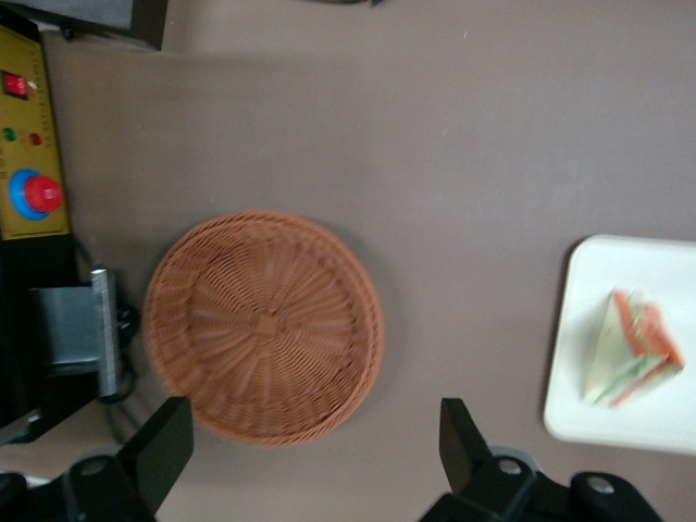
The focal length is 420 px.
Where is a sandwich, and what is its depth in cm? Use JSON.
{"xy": [630, 347], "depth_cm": 44.8}
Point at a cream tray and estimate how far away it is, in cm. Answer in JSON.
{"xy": [610, 272], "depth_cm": 51.9}
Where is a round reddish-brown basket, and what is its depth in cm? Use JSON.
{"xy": [265, 327], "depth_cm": 54.3}
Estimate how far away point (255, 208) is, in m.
0.537
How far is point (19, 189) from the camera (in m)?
0.463
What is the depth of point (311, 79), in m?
0.510
